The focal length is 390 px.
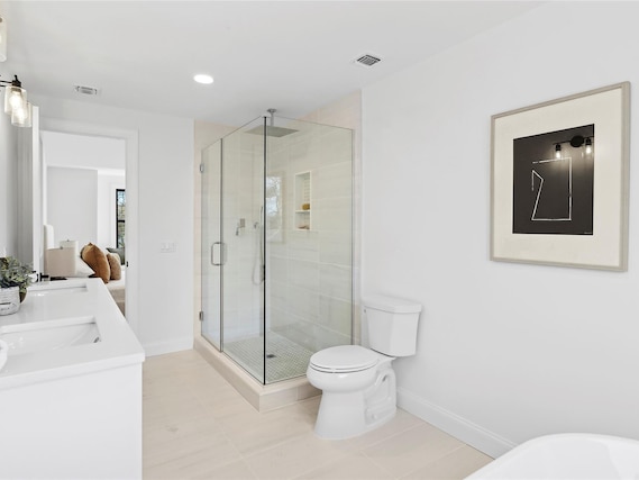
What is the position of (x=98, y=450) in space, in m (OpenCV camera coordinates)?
(-0.63, 0.60, 1.08)

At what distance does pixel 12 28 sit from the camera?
2.02 meters

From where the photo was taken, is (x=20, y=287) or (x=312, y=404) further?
(x=312, y=404)

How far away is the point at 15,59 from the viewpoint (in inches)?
92.8

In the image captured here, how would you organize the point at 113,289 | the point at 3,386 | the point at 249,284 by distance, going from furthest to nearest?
the point at 113,289, the point at 249,284, the point at 3,386

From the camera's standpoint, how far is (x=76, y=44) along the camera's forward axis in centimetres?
221

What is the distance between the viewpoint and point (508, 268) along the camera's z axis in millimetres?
2068

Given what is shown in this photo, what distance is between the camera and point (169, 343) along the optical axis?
3735mm

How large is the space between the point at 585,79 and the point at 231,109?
264 centimetres

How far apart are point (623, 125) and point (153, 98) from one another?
3.10 m

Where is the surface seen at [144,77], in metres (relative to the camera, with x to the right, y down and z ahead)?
(-1.24, -1.15, 2.70)

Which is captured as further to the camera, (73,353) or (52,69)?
(52,69)

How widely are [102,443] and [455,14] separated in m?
2.30

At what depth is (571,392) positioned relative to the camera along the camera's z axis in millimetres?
1832

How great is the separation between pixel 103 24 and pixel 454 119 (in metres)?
1.98

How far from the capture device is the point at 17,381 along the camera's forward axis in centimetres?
97

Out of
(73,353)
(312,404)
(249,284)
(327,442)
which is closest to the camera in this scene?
(73,353)

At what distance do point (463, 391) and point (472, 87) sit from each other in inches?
68.3

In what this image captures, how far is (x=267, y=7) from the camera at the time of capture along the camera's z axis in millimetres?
1873

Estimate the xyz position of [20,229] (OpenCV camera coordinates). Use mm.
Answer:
(-2261, -76, 2861)

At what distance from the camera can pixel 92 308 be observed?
71.1 inches

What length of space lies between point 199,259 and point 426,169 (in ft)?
8.01

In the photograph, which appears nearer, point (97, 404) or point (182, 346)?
point (97, 404)
